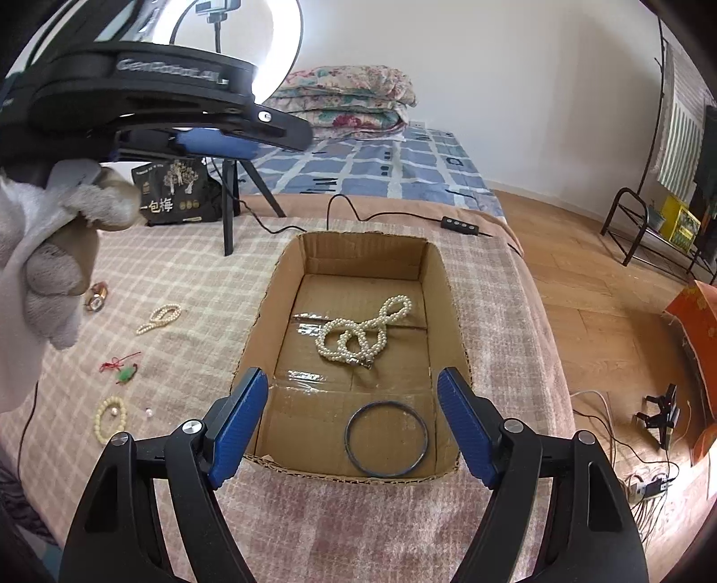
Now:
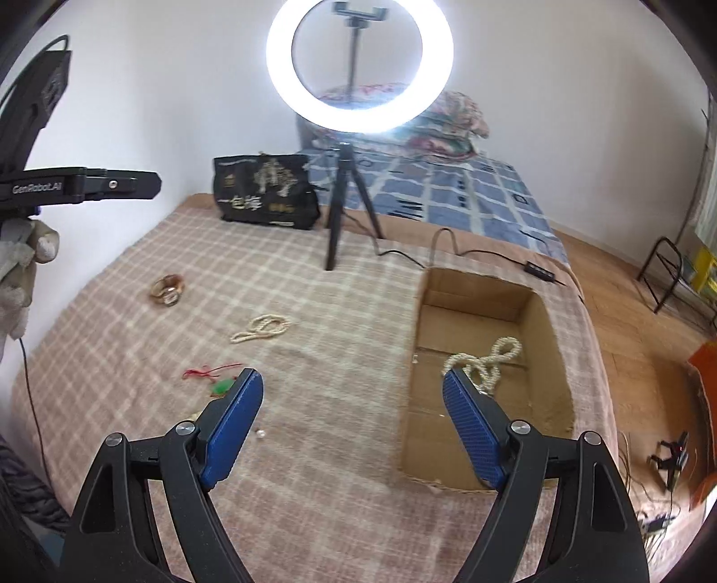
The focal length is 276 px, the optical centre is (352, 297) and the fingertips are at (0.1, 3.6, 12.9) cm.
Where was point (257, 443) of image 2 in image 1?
[147, 422]
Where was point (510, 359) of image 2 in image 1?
[397, 320]
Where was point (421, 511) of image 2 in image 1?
[288, 495]
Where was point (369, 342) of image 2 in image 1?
[246, 318]
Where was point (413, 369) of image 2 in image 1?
[283, 340]
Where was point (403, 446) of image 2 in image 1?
[264, 421]
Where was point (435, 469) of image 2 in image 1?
[300, 448]
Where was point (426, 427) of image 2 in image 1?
[293, 401]
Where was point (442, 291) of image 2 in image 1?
[323, 257]
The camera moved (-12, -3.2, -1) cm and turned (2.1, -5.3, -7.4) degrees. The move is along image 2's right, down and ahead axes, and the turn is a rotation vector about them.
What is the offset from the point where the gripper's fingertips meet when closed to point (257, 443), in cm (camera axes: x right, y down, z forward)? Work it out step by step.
Same point in image 1: (147, 422)
Lens distortion: too large to triangulate
Estimated depth ~ 23.6 cm
Right of the camera ~ -9.4 cm
Down from the camera ~ 14.6 cm
Offset = (right, down, depth) - fingertips = (-9.4, 14.6, 23.6) - (0.1, 3.6, 12.9) = (-9.5, 11.0, 10.7) cm
Between the fingers? no
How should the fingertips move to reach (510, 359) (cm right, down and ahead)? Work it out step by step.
Same point in image 1: (397, 320)
Lens distortion: too large to triangulate
Estimated depth ~ 30.5 cm
Right of the camera ~ 20.2 cm
Down from the camera ~ 7.9 cm
Offset = (right, down, depth) - fingertips = (20.2, 7.9, 30.5) - (0.1, 3.6, 12.9) = (20.1, 4.3, 17.6) cm
Between the fingers? no
